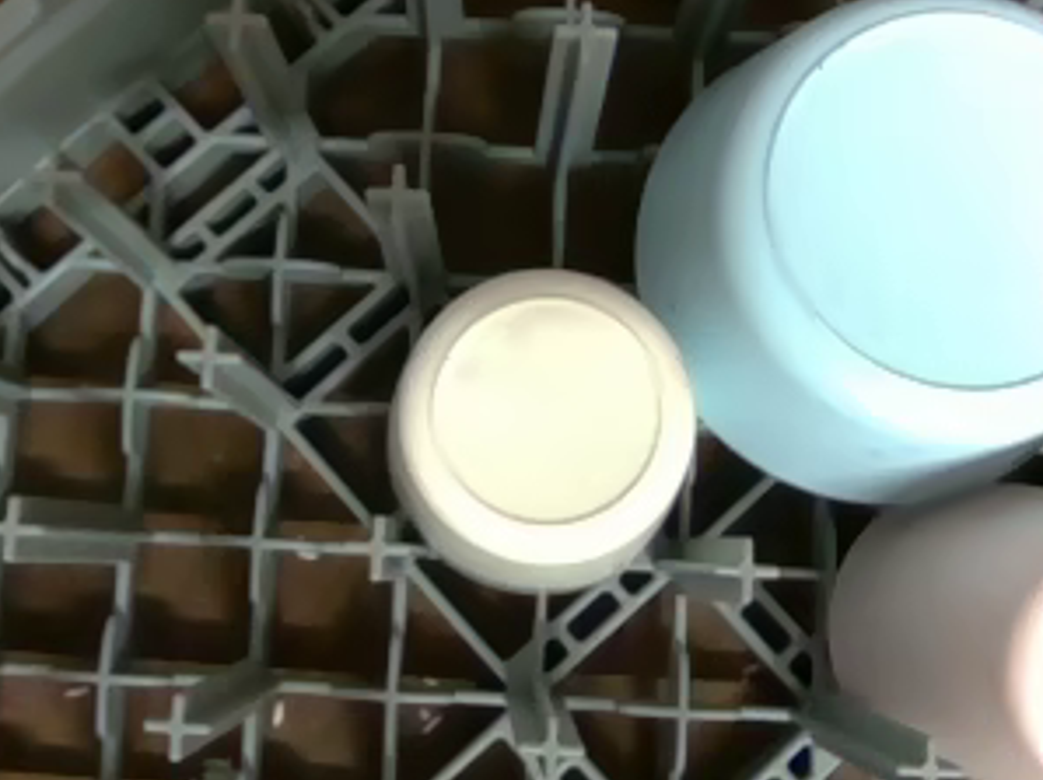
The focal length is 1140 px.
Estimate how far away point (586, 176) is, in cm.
32.5
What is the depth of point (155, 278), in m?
0.315
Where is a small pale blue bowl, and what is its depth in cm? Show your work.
Position in the image: (911, 190)
Edges: (806, 26), (1020, 455)
Apparent size = √((1020 − 806)² + (455 − 26)²) = 479 px
True size ≈ 10.0 cm
Distance from the camera = focal length × true size ÷ apparent size = 1140 × 10.0 ÷ 479 = 23.8 cm
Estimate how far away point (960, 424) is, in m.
0.232
